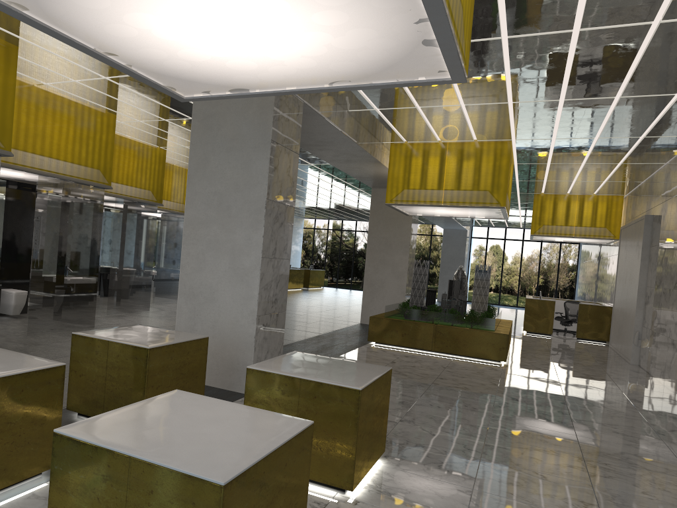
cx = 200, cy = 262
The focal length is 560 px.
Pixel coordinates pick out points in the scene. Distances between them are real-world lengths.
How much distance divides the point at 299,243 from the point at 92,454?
47.2 m

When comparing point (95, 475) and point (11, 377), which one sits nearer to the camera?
point (95, 475)

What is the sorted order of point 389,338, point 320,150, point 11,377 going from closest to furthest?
point 11,377 → point 320,150 → point 389,338

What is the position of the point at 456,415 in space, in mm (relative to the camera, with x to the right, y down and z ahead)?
(4270, 2557, 9466)

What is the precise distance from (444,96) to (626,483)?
24.8 feet

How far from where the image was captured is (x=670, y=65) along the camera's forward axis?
886 centimetres

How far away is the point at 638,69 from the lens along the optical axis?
30.0ft

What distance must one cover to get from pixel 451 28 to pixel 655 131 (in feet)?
40.0

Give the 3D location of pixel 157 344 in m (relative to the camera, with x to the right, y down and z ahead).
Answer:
(-0.56, 1.05, 7.22)

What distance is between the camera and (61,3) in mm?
4175

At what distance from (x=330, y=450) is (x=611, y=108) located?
33.9 feet

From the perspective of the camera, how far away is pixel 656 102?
1066 cm

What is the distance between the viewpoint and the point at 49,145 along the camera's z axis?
13.5 meters

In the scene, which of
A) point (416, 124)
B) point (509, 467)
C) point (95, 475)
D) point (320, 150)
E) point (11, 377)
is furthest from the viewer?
point (320, 150)

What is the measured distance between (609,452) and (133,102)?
38.2ft

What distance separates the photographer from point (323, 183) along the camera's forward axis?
85.6 feet

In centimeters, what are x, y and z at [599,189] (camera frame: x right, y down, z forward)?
(1504, -276, 2128)

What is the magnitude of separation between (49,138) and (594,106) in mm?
11656

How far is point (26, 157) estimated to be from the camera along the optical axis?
42.4 feet

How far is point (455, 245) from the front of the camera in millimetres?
41288

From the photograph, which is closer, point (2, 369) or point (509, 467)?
point (2, 369)

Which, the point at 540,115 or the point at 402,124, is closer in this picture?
the point at 540,115

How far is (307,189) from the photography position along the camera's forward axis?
1138 inches
